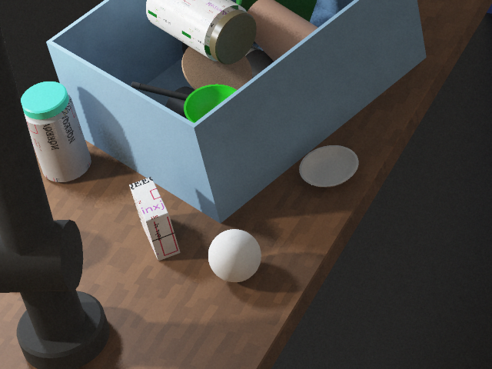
Estimate the distance between the camera and the bowl at x=328, y=166.
Options: 4.1 feet | 16.9 feet | 8.3 feet | 34.4 feet
8.3 feet
Before the grasp: does the bowl at x=328, y=166 fit within a 0.2 feet grip aperture?
Options: Yes | No
No
I need the length of the box.
Options: 0.3 feet | 0.7 feet
0.3 feet
Compute the depth of the box in camera coordinates.
Options: 8.0 feet | 15.4 feet | 4.1 feet
8.0 feet
